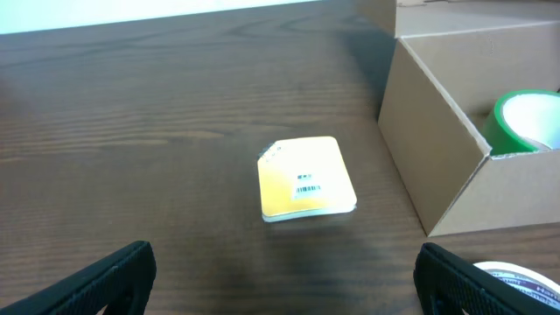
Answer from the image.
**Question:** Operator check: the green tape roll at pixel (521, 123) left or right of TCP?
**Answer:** Easy: right.

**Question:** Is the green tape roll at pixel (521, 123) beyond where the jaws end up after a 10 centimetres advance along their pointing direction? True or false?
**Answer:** true

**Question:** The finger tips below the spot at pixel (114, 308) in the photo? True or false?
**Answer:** False.

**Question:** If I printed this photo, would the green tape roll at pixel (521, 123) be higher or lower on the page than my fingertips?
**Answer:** The green tape roll at pixel (521, 123) is higher in the photo.

